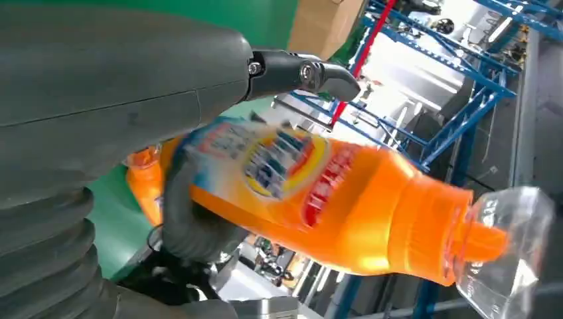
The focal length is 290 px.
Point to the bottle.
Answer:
(344, 209)

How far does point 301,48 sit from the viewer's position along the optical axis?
0.822m
